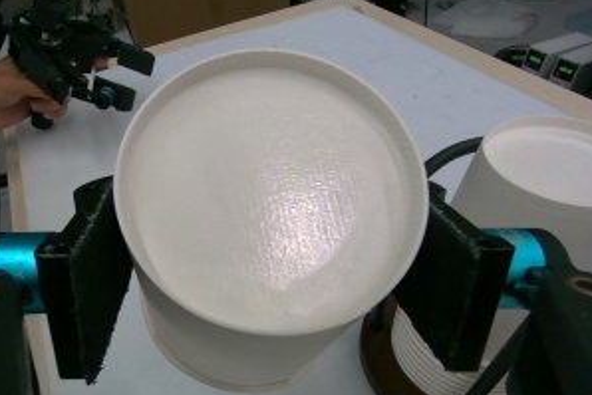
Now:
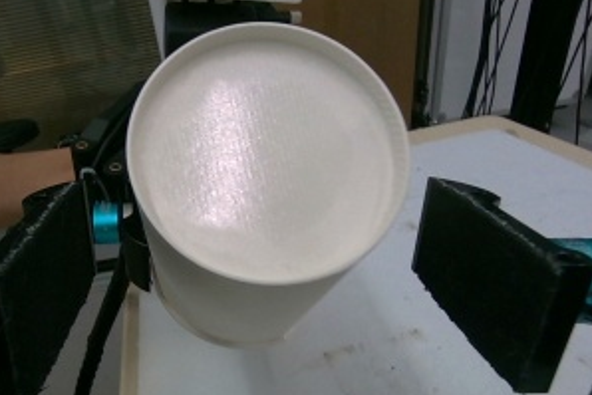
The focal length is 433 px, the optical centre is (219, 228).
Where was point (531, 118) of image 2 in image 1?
out of view
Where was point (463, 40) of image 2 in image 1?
out of view
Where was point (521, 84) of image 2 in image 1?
out of view
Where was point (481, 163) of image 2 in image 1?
[328, 37]
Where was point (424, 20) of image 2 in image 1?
out of view
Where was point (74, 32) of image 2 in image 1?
out of view
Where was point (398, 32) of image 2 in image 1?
out of view
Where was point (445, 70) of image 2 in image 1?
out of view
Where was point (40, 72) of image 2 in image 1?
out of view
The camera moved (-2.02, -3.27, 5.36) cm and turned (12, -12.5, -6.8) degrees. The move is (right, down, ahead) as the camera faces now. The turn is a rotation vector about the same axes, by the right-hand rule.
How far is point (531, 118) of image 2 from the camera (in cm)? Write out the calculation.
In image 1: out of view, so can't triangulate
Depth by eye ≈ 129.0 cm
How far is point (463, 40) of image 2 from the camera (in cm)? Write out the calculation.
In image 1: out of view, so can't triangulate
Depth by eye ≈ 195.0 cm
